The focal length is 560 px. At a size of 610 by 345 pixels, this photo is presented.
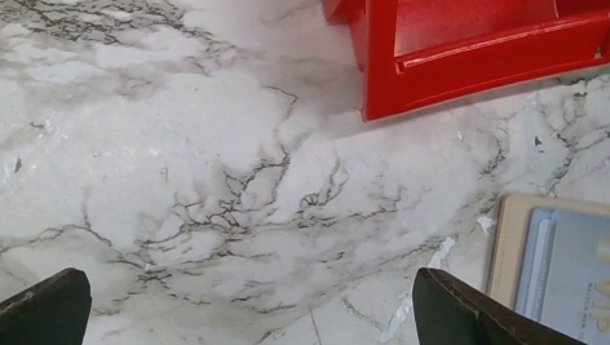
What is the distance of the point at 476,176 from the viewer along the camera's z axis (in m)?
0.270

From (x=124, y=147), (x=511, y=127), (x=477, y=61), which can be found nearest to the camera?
(x=477, y=61)

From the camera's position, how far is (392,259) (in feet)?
0.866

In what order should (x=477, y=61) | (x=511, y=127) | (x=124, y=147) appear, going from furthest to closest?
1. (x=511, y=127)
2. (x=124, y=147)
3. (x=477, y=61)

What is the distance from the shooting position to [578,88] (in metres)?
0.277

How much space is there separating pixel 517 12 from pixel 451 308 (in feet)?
0.642

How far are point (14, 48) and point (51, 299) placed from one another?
167mm

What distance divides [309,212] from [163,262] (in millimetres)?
71

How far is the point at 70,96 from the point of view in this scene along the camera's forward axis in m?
0.246

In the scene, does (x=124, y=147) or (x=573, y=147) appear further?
(x=573, y=147)

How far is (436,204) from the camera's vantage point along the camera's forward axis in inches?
10.51

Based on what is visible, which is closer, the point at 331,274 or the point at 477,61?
the point at 477,61

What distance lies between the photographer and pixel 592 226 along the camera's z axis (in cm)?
27.6

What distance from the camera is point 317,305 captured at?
259 mm

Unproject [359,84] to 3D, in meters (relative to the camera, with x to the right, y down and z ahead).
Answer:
(0.025, -0.040, 0.263)

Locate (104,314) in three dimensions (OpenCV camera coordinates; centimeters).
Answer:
(-9.1, 6.5, 24.6)

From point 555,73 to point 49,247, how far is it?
23.3 cm

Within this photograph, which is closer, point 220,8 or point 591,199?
point 220,8

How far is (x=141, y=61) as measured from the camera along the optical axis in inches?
9.88

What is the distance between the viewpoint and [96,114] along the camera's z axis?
9.75 inches

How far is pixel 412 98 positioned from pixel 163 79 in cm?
11.0

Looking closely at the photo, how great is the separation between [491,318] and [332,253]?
0.157 meters

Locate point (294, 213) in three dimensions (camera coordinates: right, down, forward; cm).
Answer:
(-0.5, 1.9, 25.8)
